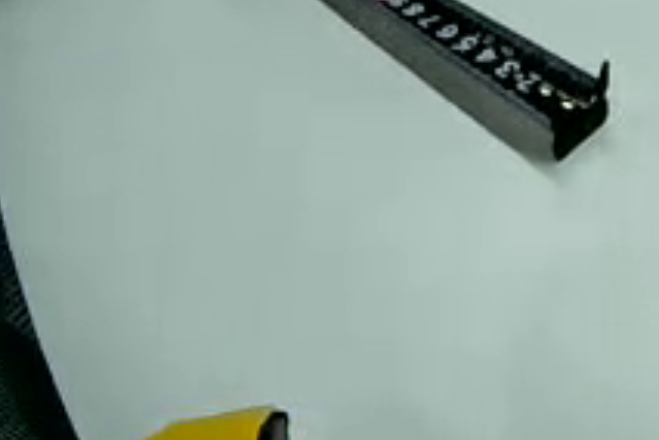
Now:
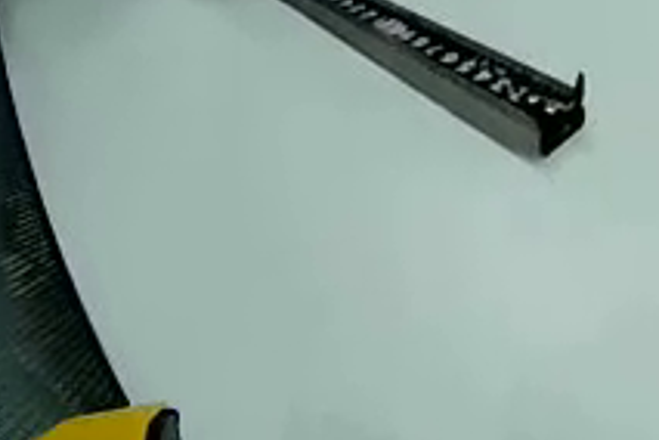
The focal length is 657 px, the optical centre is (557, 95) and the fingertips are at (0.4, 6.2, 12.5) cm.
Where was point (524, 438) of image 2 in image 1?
out of view
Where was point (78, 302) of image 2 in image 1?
[30, 321]
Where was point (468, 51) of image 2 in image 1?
[470, 23]
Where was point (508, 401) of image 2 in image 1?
out of view
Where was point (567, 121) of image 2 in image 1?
[586, 118]
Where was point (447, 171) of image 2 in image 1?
[448, 175]
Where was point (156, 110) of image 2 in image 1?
[120, 86]
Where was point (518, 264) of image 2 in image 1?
[521, 299]
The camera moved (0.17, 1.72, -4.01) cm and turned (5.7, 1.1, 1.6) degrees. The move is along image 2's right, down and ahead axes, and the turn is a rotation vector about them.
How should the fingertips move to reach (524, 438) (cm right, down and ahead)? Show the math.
Match in image 1: out of view, so can't triangulate
Depth: about 16.0 cm
Right of the camera: about -0.9 cm
Down from the camera: about 9.3 cm
Offset = (right, down, depth) - fingertips = (-0.9, 9.3, 16.0) - (0.4, 6.2, 12.5) = (-1.3, 3.1, 3.5) cm
If I closed now, would that point be between the fingertips? no
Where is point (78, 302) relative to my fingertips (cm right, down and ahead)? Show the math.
Match in image 1: (30, 321)
Lens distortion: too large to triangulate
Depth: about 19.2 cm
Right of the camera: about -18.2 cm
Down from the camera: about 7.9 cm
Offset = (right, down, depth) - fingertips = (-18.2, 7.9, 19.2) - (0.4, 6.2, 12.5) = (-18.6, 1.7, 6.7) cm
If I closed now, would that point be between the fingertips? no
